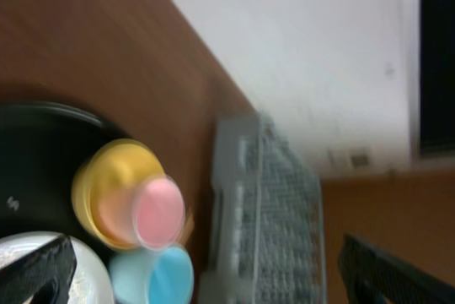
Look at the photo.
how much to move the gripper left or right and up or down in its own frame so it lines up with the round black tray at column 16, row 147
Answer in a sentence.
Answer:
You'd move 18.9 cm left and 4.1 cm down.
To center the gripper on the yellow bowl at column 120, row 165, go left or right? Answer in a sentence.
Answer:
That's left.
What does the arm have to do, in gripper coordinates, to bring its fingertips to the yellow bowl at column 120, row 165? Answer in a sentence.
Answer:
It's 10.9 cm left, 9.2 cm down and 22.7 cm forward in the gripper's frame.
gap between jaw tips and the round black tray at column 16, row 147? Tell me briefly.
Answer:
Around 25.8 cm, I'd say.
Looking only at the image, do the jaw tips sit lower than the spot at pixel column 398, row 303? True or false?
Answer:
False.
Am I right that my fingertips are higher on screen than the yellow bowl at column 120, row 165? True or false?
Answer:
False.
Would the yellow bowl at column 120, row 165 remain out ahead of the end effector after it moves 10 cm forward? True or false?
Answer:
True
